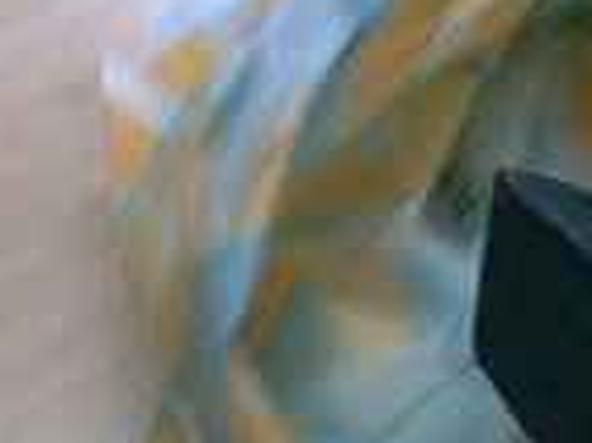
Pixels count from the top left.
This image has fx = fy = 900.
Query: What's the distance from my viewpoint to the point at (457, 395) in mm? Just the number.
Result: 180
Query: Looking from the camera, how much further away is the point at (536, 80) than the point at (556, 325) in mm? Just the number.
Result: 114
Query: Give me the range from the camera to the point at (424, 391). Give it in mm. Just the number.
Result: 181
